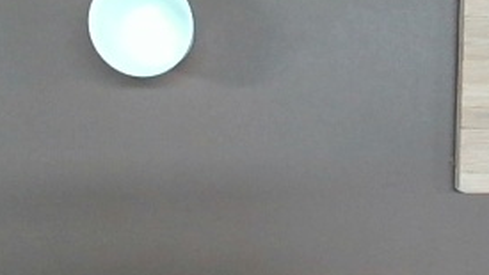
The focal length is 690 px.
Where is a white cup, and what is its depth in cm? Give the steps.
Position in the image: (143, 23)
Edge pixels: (89, 23), (192, 23)
Size in pixels = 192 - 89 = 103 px
True size ≈ 7.8 cm
Distance = focal length * true size / size in pixels = 690 * 7.8 / 103 = 52.3 cm
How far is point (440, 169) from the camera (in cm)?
59.7
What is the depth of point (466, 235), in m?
0.603
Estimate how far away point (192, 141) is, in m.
0.593
